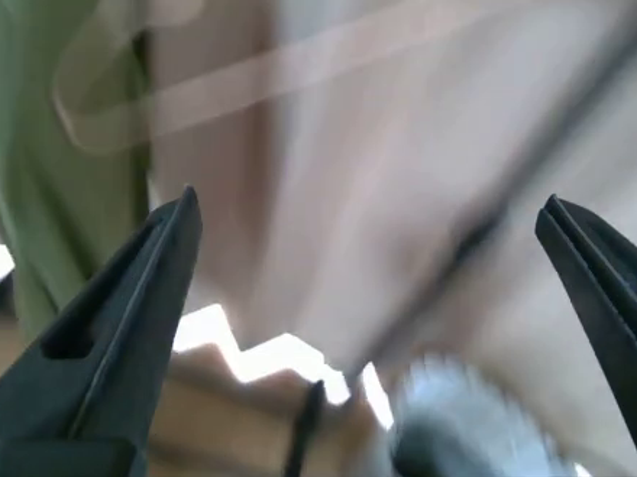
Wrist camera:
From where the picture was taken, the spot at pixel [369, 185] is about 680 mm away.
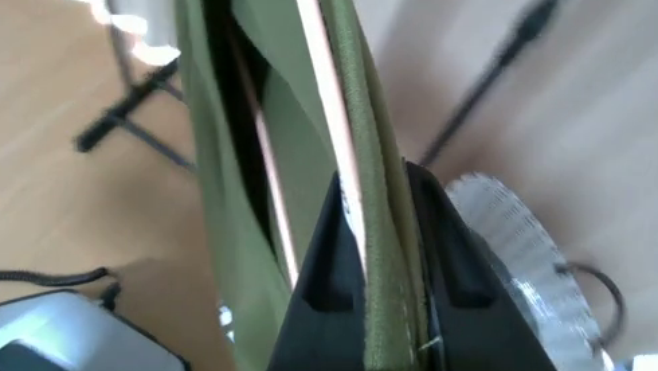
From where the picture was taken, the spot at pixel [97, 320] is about 784 mm away.
